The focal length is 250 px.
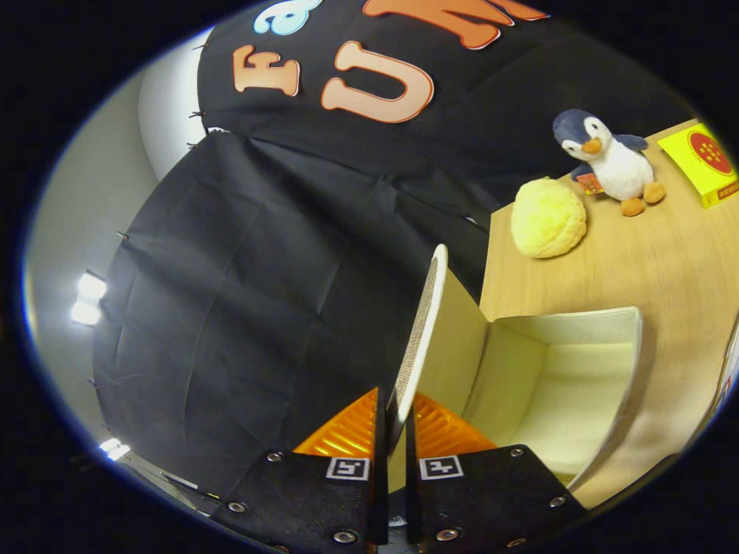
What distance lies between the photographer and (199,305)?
2.384ft

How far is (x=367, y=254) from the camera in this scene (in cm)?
88.6

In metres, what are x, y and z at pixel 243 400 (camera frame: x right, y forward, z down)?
(-0.438, 0.680, 0.466)

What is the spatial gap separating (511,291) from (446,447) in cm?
51.0

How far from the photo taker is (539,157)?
513 mm

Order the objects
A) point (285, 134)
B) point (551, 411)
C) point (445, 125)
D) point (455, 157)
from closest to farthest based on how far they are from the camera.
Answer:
point (551, 411), point (445, 125), point (455, 157), point (285, 134)

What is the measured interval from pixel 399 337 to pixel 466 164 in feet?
2.32

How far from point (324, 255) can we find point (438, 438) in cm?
81.0

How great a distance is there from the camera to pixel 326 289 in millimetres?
828

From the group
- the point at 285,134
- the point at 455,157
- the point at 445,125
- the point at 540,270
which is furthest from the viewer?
the point at 285,134

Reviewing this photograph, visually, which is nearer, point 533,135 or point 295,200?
point 533,135

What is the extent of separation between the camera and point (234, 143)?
0.86 metres

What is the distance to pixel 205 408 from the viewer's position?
2.079ft

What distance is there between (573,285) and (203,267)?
1.04 metres

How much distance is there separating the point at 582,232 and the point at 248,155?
3.812 ft

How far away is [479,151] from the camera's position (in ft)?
2.03

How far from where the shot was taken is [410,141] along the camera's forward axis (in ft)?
2.28

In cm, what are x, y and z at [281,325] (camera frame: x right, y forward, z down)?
(-28.9, 77.3, 17.8)

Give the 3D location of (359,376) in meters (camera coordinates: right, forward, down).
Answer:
(-0.038, 0.782, 0.379)

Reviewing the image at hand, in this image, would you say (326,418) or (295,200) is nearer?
(326,418)

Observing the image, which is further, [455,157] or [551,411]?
[455,157]

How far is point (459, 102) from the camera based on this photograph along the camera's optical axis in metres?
0.46

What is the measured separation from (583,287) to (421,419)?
408 millimetres
